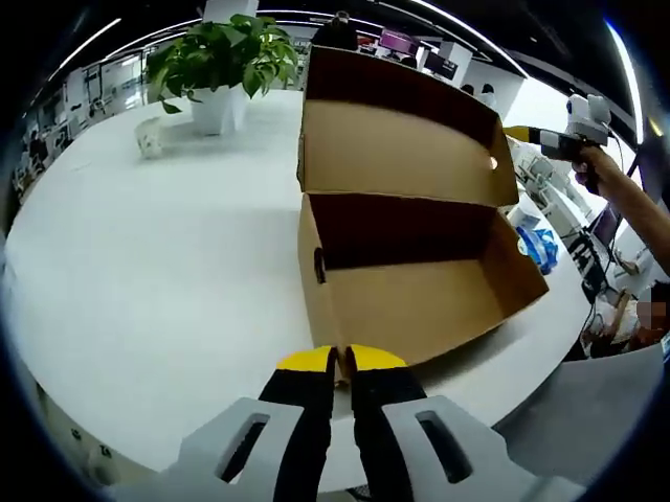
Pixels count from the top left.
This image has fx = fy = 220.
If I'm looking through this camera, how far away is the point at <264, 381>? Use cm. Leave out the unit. 16.5
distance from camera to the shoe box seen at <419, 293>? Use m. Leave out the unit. 0.253
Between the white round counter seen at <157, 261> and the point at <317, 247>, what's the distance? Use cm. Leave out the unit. 22.0
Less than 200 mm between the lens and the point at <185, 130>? No
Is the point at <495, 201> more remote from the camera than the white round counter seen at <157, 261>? Yes
